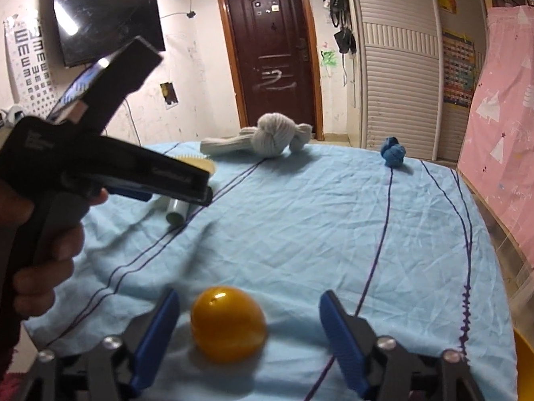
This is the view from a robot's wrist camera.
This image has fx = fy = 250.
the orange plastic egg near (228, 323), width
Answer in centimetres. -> 3.7cm or so.
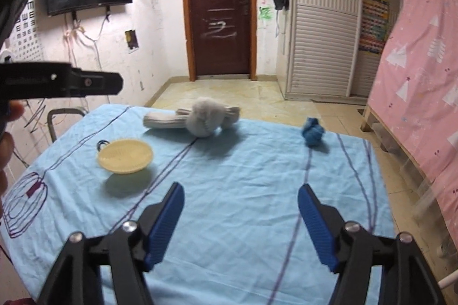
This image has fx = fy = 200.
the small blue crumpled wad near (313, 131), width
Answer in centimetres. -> 3.3cm or so.
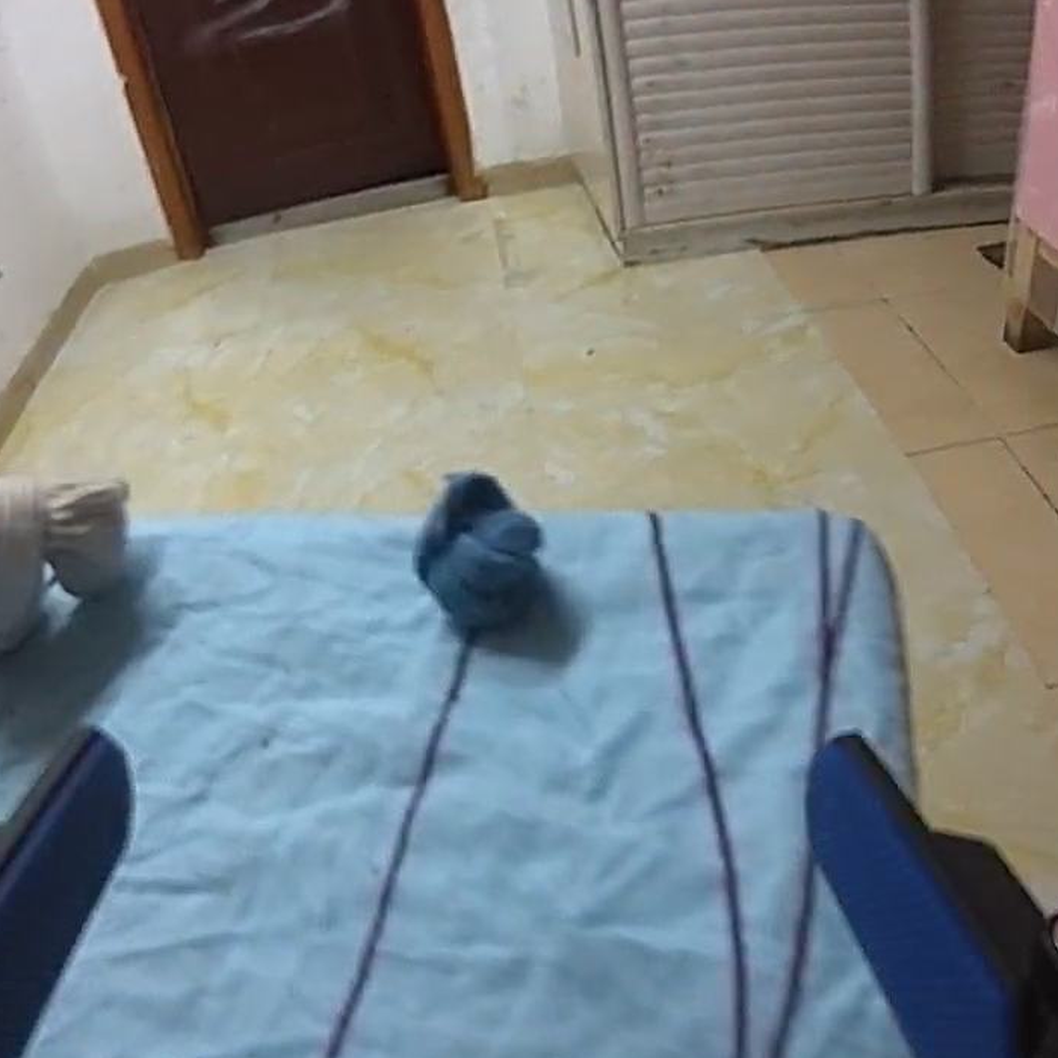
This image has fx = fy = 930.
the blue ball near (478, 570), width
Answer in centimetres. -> 3.4cm or so.
